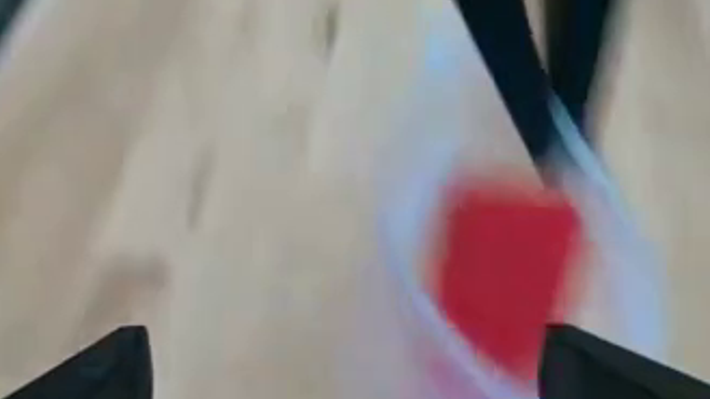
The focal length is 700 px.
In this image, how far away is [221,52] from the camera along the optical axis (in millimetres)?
404

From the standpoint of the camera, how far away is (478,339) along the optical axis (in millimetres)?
164

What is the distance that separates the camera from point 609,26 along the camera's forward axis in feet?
0.471

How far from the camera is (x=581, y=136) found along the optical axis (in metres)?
0.153

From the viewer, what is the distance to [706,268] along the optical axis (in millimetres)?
356

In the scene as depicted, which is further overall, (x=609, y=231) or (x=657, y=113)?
(x=657, y=113)

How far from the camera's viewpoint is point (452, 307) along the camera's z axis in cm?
16.3

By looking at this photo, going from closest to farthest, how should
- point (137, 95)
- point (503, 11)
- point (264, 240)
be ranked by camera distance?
point (503, 11)
point (264, 240)
point (137, 95)

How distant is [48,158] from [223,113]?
95 mm

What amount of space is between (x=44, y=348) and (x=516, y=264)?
23.0 centimetres

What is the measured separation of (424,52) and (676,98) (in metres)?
0.143

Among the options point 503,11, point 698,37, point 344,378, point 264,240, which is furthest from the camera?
point 698,37

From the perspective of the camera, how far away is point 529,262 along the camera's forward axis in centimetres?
16.0

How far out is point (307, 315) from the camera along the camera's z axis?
32.1 centimetres

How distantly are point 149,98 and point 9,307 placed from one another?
137mm

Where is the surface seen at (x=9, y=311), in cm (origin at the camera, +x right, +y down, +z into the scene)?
(-15.9, 5.2, 30.7)

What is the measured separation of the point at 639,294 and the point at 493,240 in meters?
0.215

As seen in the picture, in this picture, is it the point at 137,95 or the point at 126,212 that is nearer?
the point at 126,212

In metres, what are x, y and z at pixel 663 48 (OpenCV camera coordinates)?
(0.180, -0.088, 0.436)

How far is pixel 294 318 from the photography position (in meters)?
0.320

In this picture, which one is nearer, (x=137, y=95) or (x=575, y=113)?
(x=575, y=113)

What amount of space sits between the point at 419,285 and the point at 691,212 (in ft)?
0.490

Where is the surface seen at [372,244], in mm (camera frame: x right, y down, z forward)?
(8, 22, 346)
